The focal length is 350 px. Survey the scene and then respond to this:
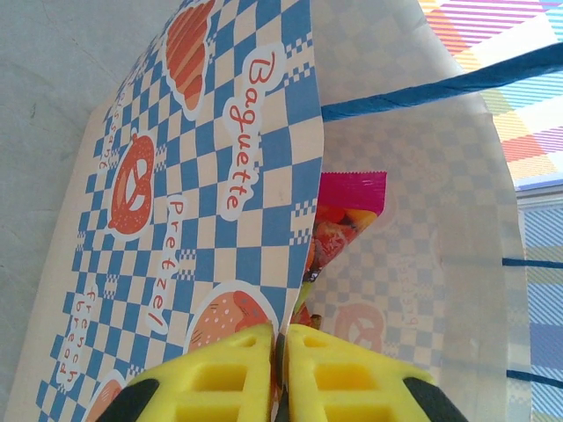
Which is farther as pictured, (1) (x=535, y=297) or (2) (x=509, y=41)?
(1) (x=535, y=297)

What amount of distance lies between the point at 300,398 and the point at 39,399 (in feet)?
0.81

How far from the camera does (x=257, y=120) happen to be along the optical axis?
113 mm

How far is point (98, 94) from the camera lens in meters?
0.32

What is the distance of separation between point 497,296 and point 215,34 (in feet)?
0.78

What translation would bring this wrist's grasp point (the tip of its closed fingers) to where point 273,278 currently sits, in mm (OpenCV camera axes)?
(-2, -16, 6)

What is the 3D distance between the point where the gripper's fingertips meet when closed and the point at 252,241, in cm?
3.2

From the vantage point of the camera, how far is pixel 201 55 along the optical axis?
0.15 meters

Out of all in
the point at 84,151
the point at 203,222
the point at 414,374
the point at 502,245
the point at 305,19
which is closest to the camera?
the point at 414,374

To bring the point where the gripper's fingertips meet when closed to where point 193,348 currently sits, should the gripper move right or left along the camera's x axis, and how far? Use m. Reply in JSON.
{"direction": "left", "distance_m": 0.031}

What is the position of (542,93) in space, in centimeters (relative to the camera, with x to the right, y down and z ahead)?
(42.1, -18.8, 54.2)

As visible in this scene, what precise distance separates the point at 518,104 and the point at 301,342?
66.9cm

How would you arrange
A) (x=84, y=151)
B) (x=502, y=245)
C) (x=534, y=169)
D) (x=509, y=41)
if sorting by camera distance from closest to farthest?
1. (x=502, y=245)
2. (x=84, y=151)
3. (x=509, y=41)
4. (x=534, y=169)

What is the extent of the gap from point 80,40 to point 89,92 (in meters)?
0.05

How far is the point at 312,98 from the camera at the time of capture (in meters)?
0.10

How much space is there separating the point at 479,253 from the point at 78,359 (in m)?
0.27

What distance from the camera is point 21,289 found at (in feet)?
0.87

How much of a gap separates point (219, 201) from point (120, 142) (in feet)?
0.42

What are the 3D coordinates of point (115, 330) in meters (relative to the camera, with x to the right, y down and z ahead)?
(-0.082, 0.060, 0.174)

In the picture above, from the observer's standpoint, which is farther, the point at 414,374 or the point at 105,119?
the point at 105,119

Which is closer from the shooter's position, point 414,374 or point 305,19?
point 414,374

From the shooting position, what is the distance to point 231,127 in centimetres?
12.3

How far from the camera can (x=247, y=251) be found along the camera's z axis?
0.11 metres

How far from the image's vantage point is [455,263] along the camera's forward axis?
0.824 ft

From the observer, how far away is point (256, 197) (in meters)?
0.11

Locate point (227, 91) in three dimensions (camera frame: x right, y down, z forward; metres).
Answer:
(-0.018, -0.044, 0.127)

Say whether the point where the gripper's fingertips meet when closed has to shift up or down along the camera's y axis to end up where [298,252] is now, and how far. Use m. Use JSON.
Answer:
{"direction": "up", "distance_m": 0.024}
